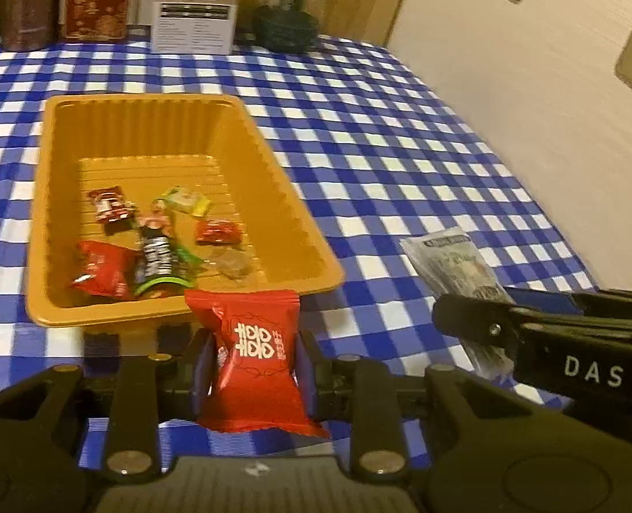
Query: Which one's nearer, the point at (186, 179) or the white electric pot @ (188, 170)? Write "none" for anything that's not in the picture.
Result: none
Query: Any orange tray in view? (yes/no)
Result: Yes
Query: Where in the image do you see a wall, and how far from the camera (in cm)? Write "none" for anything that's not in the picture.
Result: (557, 100), 55.0 centimeters
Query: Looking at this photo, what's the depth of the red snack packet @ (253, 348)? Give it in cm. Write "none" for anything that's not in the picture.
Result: 13.8
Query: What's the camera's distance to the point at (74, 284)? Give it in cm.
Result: 27.3
